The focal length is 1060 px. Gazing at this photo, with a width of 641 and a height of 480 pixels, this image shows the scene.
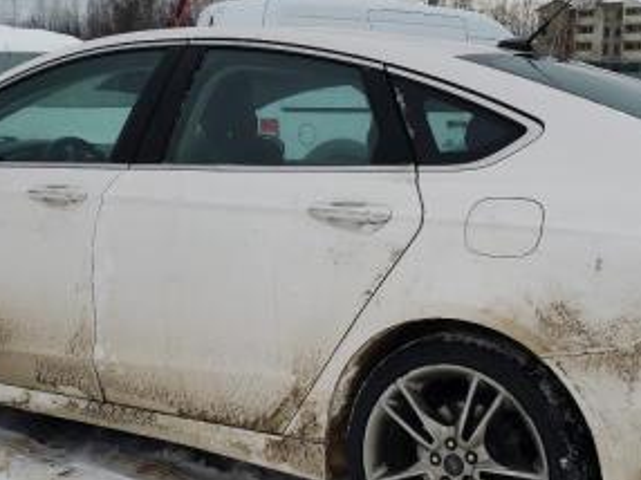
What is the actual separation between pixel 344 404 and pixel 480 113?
0.93 meters

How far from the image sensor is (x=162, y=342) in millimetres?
3423

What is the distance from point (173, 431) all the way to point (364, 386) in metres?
0.75

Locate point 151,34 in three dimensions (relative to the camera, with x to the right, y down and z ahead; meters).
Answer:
(-0.60, -0.72, 3.85)

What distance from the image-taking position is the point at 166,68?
368 centimetres

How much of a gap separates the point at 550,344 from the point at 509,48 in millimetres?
1318

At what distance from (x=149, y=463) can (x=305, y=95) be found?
149 cm

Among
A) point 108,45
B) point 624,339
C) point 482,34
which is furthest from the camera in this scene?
point 482,34

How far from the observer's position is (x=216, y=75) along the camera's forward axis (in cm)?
361

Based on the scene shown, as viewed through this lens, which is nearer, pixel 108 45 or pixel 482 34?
pixel 108 45

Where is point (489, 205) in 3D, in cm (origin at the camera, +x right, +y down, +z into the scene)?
(46, -9, 288)

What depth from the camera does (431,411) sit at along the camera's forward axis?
3021 mm

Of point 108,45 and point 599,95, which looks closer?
point 599,95

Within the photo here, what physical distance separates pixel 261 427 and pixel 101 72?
1.45 meters

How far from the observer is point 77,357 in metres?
3.64

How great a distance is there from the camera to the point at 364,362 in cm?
308

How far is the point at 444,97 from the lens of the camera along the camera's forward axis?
10.2 ft

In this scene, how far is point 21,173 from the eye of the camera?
3.88 metres

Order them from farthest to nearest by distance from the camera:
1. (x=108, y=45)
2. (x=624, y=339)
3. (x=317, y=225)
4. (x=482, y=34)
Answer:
1. (x=482, y=34)
2. (x=108, y=45)
3. (x=317, y=225)
4. (x=624, y=339)

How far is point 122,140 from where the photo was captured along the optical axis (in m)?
3.69

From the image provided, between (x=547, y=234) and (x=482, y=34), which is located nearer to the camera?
(x=547, y=234)

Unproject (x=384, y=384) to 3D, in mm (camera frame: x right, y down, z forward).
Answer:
(183, 413, 3023)

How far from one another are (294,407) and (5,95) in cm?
175
